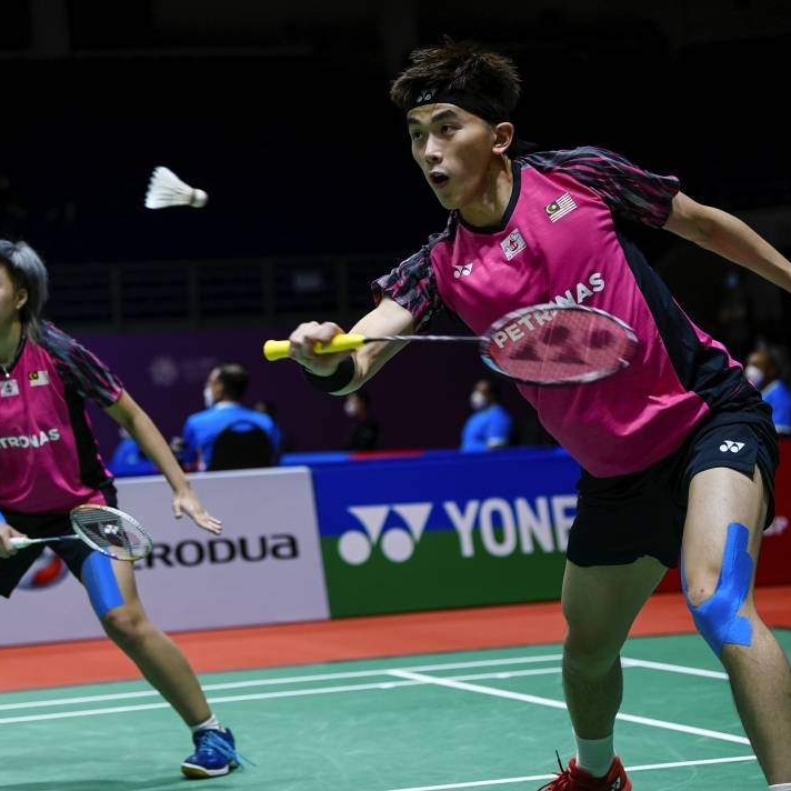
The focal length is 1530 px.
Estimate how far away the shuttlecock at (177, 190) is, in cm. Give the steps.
Endpoints: (145, 196), (208, 196)
Real size ≈ 18.8 cm
Size in pixels = 208 − 145 = 63 px
Depth = focal length × real size / size in pixels = 1530 × 18.8 / 63 = 456.6 cm
